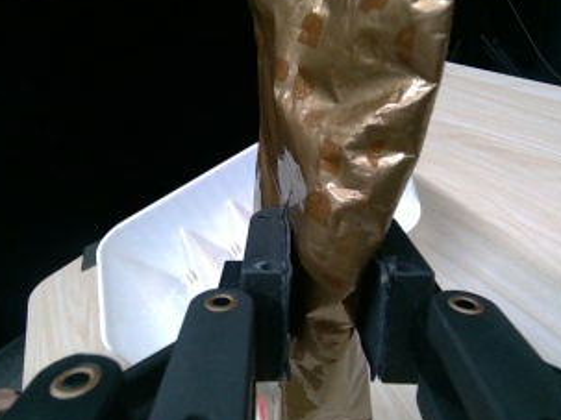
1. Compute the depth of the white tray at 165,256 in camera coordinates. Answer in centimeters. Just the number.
37.6
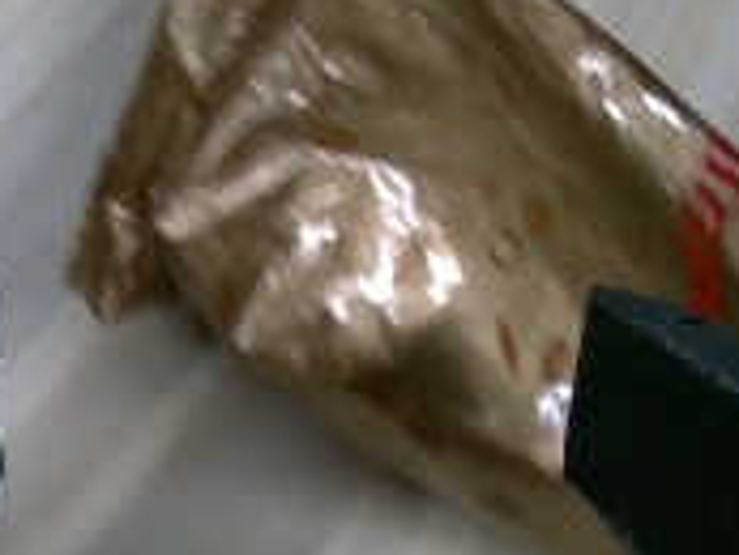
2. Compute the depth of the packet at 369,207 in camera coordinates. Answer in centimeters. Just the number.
12.9
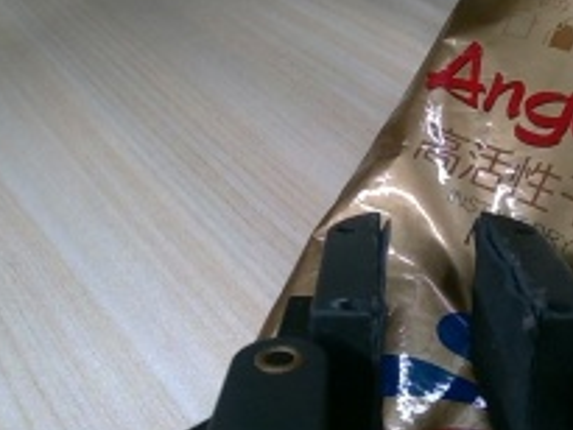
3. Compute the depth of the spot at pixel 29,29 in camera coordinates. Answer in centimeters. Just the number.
21.5
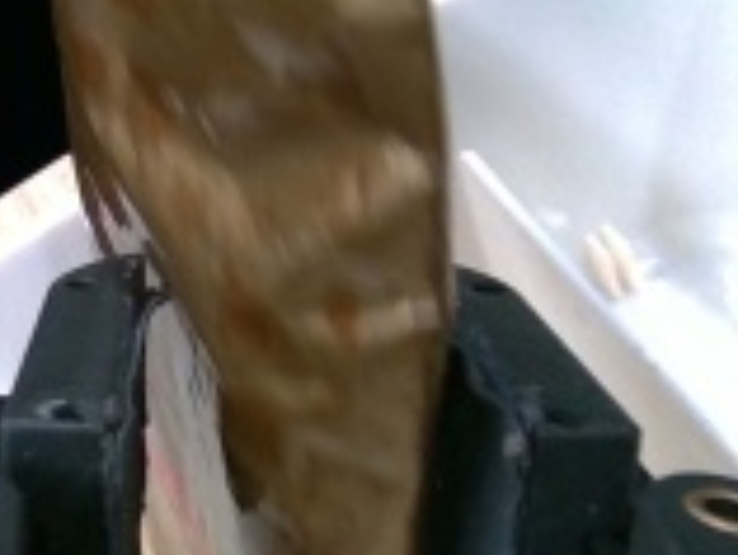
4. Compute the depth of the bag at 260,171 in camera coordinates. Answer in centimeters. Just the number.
7.5
